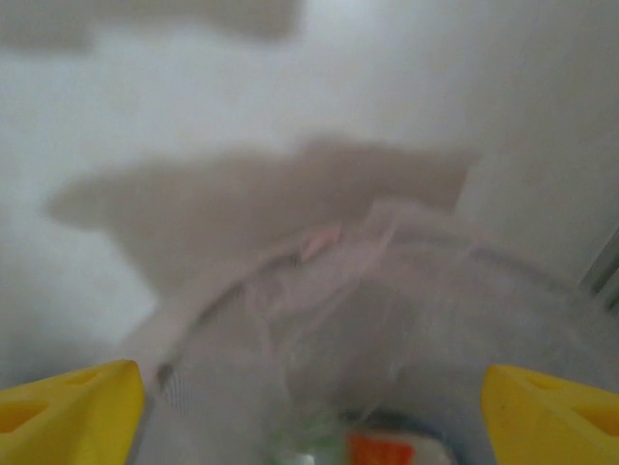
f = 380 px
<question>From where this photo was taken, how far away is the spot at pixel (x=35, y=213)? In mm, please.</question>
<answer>Roughly 282mm from the viewpoint.</answer>
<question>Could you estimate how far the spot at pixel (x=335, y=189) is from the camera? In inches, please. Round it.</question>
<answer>Depth: 12in.</answer>
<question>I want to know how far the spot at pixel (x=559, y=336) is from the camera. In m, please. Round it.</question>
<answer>Roughly 0.21m.</answer>
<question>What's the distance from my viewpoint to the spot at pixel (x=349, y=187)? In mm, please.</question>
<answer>The camera is 295mm from the spot at pixel (x=349, y=187).</answer>
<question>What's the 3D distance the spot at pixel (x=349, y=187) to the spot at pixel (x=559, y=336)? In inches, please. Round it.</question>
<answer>That's roughly 7in.</answer>
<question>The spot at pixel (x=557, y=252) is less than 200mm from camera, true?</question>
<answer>No.</answer>
